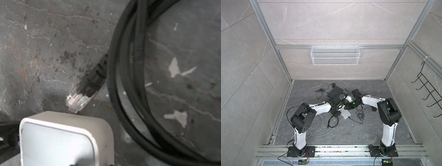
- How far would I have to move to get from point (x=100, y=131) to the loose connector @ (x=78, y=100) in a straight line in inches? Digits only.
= 1.0
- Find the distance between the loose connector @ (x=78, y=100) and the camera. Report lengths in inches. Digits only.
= 4.1
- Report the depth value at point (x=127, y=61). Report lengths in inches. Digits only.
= 3.2
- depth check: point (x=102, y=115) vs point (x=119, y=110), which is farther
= point (x=102, y=115)
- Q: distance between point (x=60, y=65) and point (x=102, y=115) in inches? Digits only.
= 2.0
